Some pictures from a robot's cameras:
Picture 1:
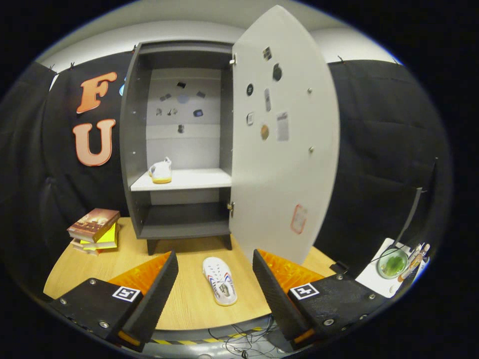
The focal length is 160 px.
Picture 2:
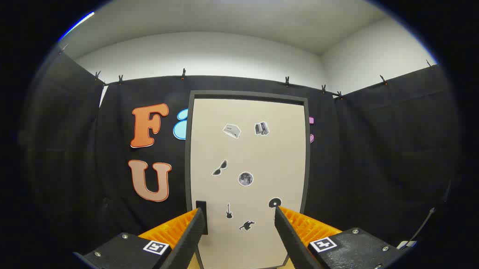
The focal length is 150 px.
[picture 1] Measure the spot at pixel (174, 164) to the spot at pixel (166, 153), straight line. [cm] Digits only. 6.8
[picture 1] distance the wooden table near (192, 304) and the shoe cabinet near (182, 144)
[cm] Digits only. 71.8
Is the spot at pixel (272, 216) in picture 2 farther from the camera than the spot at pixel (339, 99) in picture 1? Nope.
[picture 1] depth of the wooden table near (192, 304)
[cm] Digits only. 31.8
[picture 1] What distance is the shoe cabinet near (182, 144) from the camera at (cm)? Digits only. 69.7
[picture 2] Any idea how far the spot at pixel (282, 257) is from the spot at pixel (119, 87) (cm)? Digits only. 154.0
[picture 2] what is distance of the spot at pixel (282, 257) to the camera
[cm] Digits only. 35.5
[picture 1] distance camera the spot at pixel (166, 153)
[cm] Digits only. 68.4
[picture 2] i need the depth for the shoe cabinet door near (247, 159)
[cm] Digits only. 40.2
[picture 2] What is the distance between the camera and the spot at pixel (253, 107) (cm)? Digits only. 43.1
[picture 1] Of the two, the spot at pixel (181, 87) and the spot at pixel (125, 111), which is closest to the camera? spot at pixel (125, 111)
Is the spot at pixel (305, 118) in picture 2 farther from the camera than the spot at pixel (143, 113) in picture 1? Nope.
